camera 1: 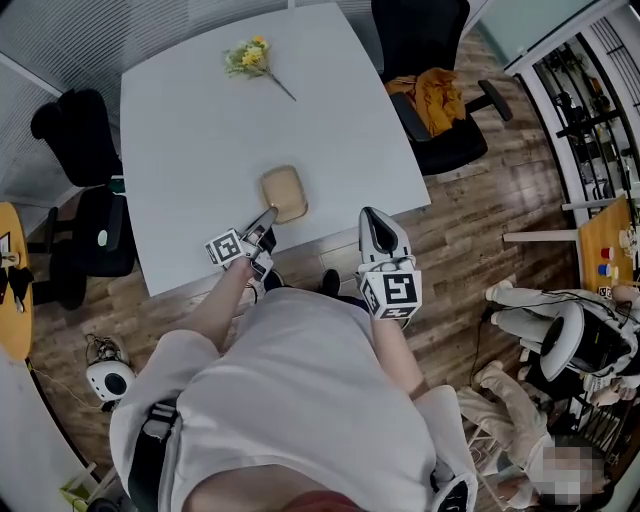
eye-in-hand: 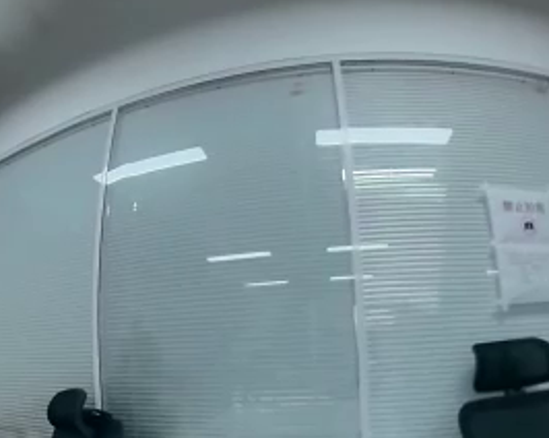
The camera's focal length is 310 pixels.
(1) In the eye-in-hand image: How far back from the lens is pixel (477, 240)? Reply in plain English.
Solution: Depth: 3.5 feet.
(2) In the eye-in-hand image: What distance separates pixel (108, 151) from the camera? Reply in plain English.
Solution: It's 5.1 feet away.
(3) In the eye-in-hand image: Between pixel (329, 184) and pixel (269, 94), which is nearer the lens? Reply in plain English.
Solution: The nearer one is pixel (329, 184).
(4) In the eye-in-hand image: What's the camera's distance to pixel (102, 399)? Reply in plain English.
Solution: Roughly 3.5 feet.
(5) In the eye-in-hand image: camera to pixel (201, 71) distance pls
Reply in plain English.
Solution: Its depth is about 5.3 feet.
